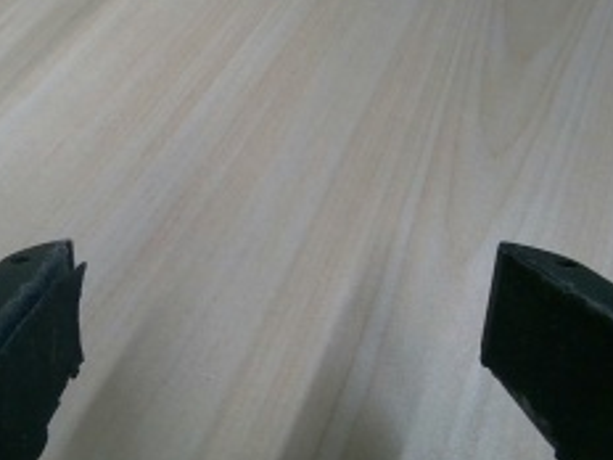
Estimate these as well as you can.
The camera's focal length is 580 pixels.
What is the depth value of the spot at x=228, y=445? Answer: About 11.4 centimetres from the camera.
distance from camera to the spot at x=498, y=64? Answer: Roughly 19.1 centimetres.
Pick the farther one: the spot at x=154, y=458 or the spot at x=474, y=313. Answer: It's the spot at x=474, y=313.
